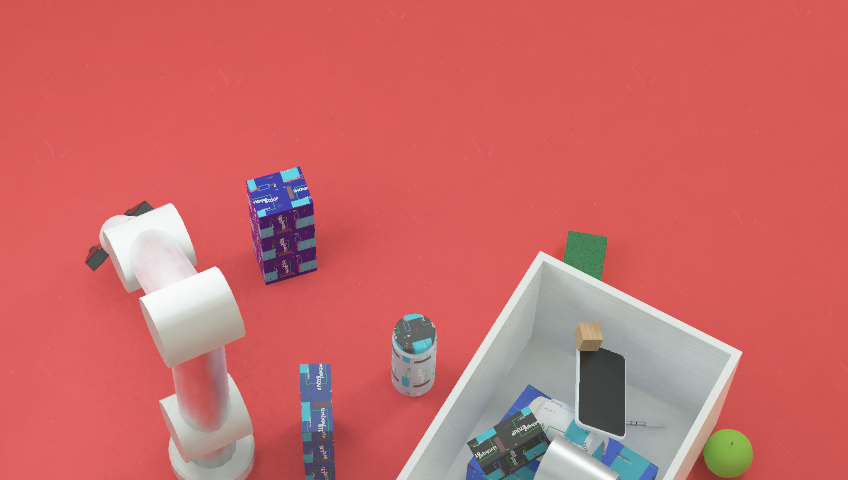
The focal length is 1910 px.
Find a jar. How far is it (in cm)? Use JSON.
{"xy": [414, 355], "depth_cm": 258.4}
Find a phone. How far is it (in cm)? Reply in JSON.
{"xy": [601, 393], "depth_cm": 253.0}
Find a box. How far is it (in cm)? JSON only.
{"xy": [317, 421], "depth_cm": 248.1}
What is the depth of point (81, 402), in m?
2.68
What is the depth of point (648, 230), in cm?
284.0
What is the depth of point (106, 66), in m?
2.97
